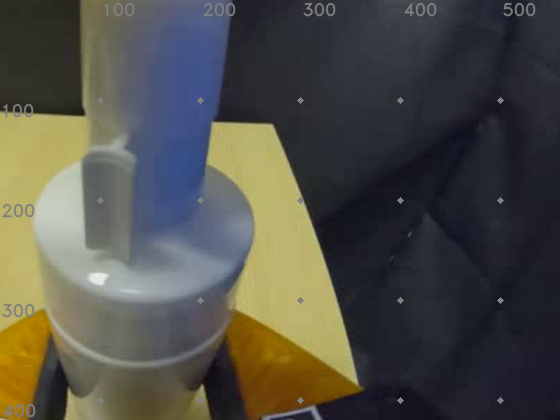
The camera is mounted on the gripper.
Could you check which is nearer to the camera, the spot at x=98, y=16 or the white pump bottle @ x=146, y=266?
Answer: The spot at x=98, y=16.
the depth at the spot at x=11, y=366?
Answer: Roughly 4 inches.
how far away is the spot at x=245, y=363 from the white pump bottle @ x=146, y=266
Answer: Roughly 2 inches.
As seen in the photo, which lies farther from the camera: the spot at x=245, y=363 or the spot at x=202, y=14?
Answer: The spot at x=245, y=363.
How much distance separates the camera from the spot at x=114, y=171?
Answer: Roughly 3 inches.
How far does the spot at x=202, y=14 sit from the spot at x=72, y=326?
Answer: Roughly 3 inches.
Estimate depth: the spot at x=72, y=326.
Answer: Roughly 3 inches.
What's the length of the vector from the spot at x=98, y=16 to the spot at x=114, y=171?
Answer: Roughly 1 inch.
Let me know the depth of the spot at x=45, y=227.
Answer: Roughly 3 inches.
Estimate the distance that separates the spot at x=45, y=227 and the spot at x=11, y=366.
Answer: Roughly 2 inches.
